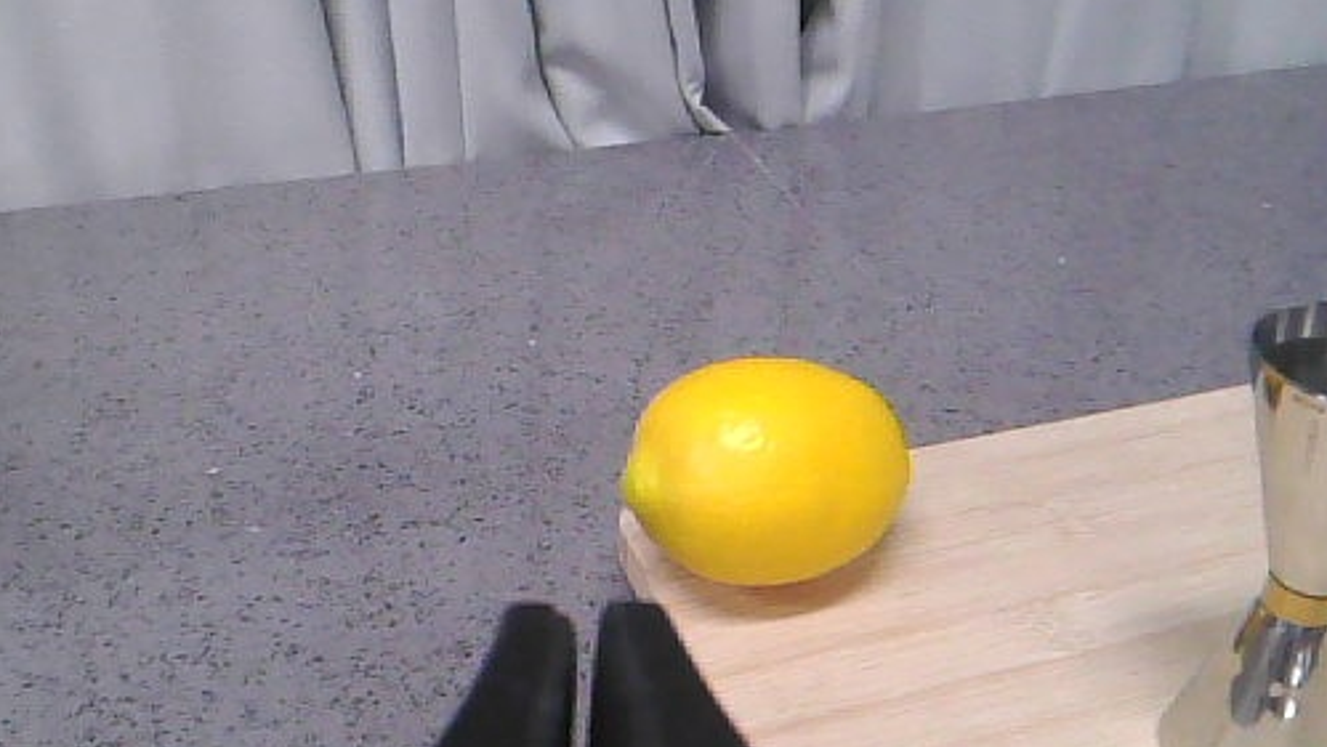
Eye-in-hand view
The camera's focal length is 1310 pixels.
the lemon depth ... 34.3 cm.
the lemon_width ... 8.0 cm.
